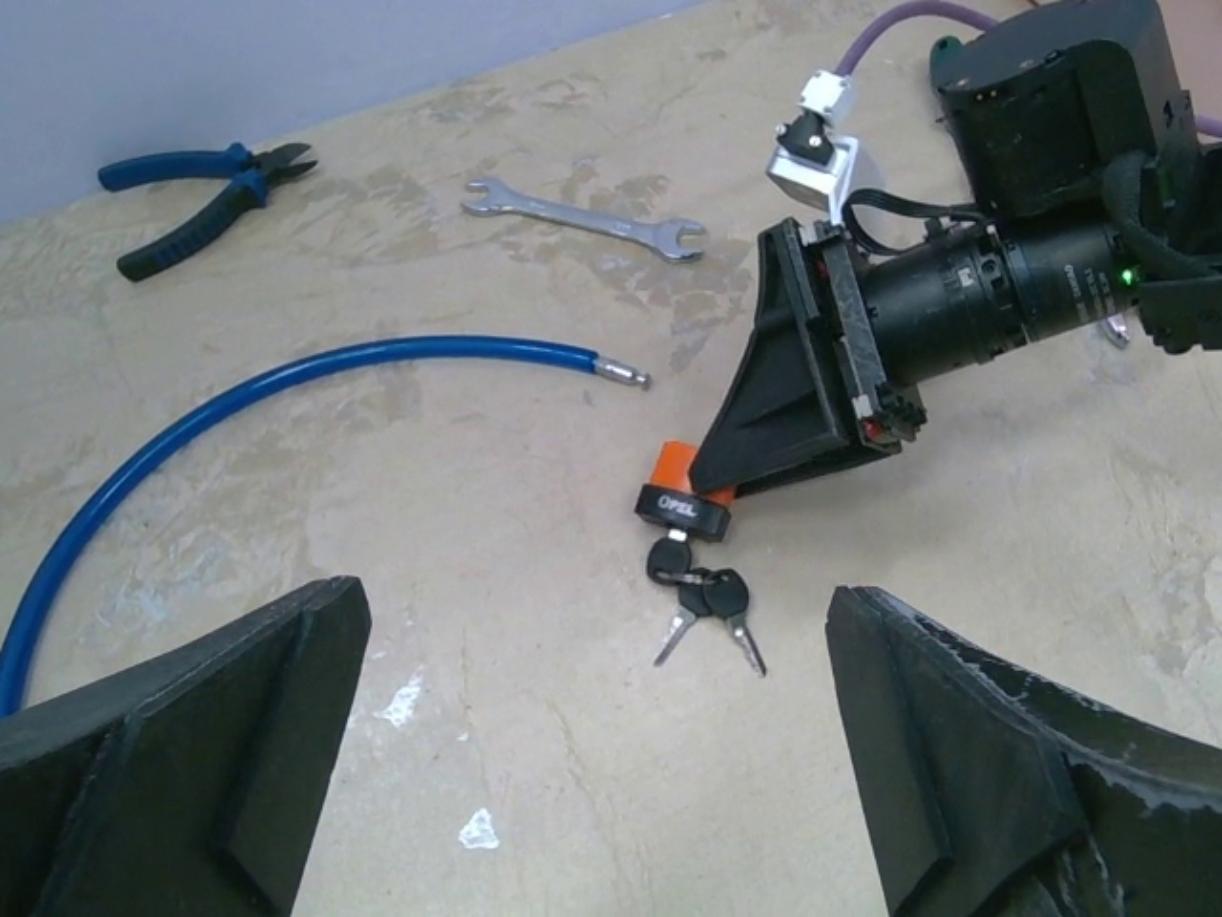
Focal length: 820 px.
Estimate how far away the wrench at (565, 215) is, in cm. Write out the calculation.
Real size ≈ 14.4 cm
Opposite edges: (479, 196), (681, 241)
Size in pixels = √((681 − 479)² + (241 − 196)²) = 207 px
Depth = focal length × real size / size in pixels = 820 × 14.4 / 207 = 57.0 cm
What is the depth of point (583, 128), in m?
0.602
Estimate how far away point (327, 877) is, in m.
0.347
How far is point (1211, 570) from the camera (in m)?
0.406
